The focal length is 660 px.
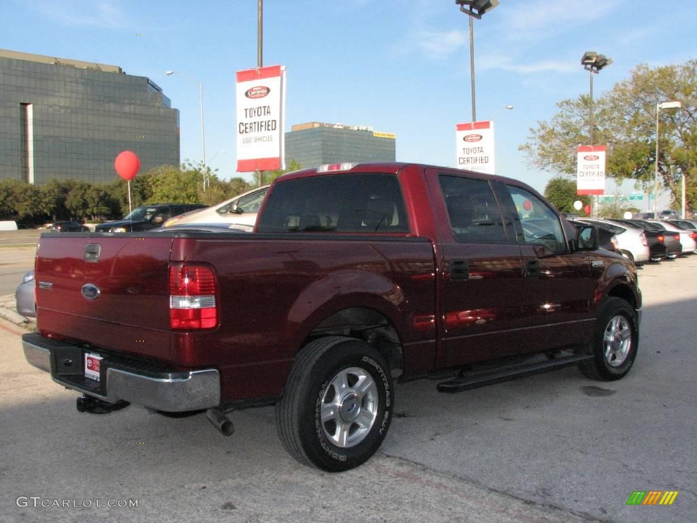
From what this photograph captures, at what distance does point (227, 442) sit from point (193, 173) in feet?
145

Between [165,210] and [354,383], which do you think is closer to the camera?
[354,383]

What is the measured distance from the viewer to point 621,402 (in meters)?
5.41

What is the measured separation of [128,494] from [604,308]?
4298 millimetres

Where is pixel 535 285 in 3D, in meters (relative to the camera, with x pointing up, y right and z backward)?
(-0.19, 1.46, -5.18)

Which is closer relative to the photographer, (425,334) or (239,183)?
(425,334)

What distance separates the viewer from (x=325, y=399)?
383cm

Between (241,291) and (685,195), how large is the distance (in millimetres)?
47979

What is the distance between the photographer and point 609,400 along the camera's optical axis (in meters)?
5.50

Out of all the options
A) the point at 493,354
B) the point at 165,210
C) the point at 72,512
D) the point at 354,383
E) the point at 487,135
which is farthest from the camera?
the point at 165,210

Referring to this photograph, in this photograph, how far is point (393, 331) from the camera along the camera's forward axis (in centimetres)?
431

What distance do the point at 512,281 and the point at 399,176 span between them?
1.20 metres

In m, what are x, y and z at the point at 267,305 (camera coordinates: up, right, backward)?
(-0.23, -0.43, -3.54)

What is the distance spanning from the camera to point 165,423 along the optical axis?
192 inches

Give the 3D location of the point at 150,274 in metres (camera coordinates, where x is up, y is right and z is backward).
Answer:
(-0.07, -1.03, -3.45)

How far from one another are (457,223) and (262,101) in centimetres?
621

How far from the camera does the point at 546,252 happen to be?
534 cm

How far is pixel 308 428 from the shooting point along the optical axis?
370 centimetres

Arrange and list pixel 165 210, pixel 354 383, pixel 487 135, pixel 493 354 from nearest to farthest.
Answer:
pixel 354 383, pixel 493 354, pixel 487 135, pixel 165 210

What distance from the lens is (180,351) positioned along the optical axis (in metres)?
3.33

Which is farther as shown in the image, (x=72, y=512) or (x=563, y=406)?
(x=563, y=406)

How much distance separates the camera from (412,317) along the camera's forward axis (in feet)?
14.0

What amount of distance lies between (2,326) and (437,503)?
7776 millimetres
